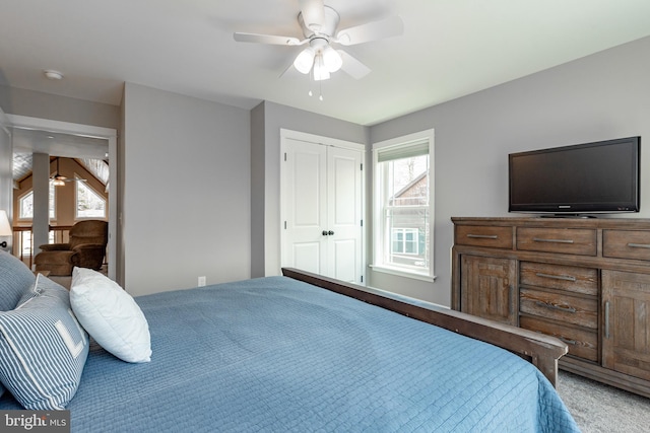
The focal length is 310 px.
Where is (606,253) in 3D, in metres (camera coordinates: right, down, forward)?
(1.82, 0.24, 2.00)

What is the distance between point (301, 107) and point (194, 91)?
3.95 ft

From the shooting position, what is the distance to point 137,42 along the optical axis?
2.33m

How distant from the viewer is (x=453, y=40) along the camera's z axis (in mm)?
2299

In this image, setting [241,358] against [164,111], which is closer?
[241,358]

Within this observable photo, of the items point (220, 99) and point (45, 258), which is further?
point (45, 258)

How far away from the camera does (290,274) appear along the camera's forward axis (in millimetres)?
2572

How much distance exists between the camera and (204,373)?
3.14 feet

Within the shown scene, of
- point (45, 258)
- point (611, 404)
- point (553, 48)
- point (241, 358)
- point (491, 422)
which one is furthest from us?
point (45, 258)

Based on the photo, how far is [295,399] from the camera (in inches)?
32.4

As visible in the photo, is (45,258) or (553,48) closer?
(553,48)

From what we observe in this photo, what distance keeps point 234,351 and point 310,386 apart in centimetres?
37

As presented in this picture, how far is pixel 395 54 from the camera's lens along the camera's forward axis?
8.23 feet

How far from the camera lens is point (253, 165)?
3.78 metres

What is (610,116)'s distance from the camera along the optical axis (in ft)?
7.98

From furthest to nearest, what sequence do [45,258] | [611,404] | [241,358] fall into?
1. [45,258]
2. [611,404]
3. [241,358]

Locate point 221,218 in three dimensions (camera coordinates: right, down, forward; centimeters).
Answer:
(-121, 2, 362)

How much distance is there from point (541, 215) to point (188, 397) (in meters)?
3.07

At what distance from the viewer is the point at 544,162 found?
2.58 meters

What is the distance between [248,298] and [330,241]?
2361 mm

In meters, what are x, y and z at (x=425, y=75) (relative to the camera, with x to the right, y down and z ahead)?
(0.93, -1.32, 2.89)

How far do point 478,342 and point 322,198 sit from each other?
2970 millimetres

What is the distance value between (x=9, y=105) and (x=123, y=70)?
1.35 metres
